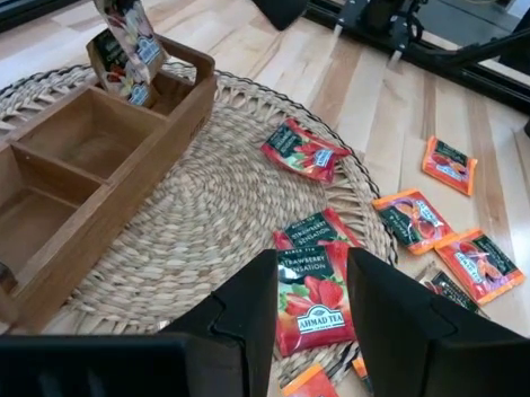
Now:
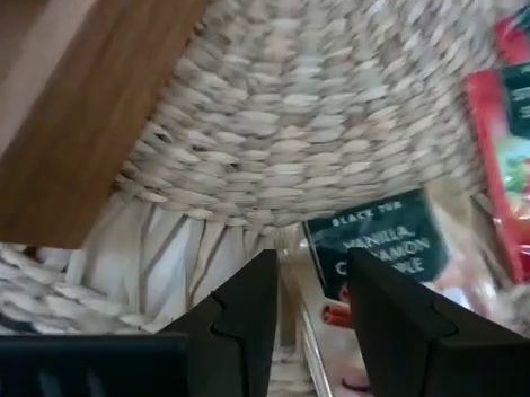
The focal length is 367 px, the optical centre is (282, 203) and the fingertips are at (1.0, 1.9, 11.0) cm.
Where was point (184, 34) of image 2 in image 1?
[120, 228]
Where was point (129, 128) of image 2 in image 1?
[84, 269]
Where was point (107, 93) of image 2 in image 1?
[83, 251]
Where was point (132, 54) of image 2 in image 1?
[97, 236]
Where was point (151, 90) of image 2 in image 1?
[98, 253]
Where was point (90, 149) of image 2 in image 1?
[67, 276]
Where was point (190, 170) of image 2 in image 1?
[111, 295]
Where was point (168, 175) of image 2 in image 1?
[98, 296]
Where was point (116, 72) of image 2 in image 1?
[87, 243]
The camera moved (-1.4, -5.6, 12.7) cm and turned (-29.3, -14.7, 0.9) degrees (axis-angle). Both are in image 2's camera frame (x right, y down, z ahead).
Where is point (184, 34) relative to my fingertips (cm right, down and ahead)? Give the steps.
Same point in image 1: (120, 228)
Lens distortion: small
Corrected for the turn = (120, 228) rotated by (29.3, 14.7, -0.9) degrees = (214, 36)
Disparity in x = 214 − 184 = 30 px
Pixels from centre = 214 − 282 = -68 px
Depth = (focal length × move right − pixels from centre × move ahead) / disparity = (367 × (-1.4) − (-68) × 12.7) / 30 = (-513.8 − (-863.6)) / 30 = 349.8 / 30 = 11.7 cm
Right of the camera = (x − centre x) × depth / focal length = (184 − 282) × 11.7 / 367 = -3.1 cm
Down from the camera = (y − centre y) × depth / focal length = (34 − 203) × 11.7 / 367 = -5.4 cm
Offset = (right, down, depth) − fingertips = (-3.1, -5.4, 11.7) − (1.0, 1.9, 11.0) = (-4.1, -7.3, 0.7) cm
Is that point where the fingertips would close? no
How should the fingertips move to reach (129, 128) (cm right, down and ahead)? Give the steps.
Same point in image 1: (84, 269)
Lens distortion: small
Corrected for the turn = (84, 269) rotated by (29.3, 14.7, -0.9) degrees = (189, 80)
Disparity in x = 189 − 129 = 60 px
Pixels from centre = 189 − 282 = -93 px
Depth = (focal length × move right − pixels from centre × move ahead) / disparity = (367 × (-1.4) − (-93) × 12.7) / 60 = (-513.8 − (-1181.1)) / 60 = 667.3 / 60 = 11.1 cm
Right of the camera = (x − centre x) × depth / focal length = (129 − 282) × 11.1 / 367 = -4.6 cm
Down from the camera = (y − centre y) × depth / focal length = (128 − 203) × 11.1 / 367 = -2.3 cm
Offset = (right, down, depth) − fingertips = (-4.6, -2.3, 11.1) − (1.0, 1.9, 11.0) = (-5.6, -4.2, 0.1) cm
Is that point where the fingertips would close? no
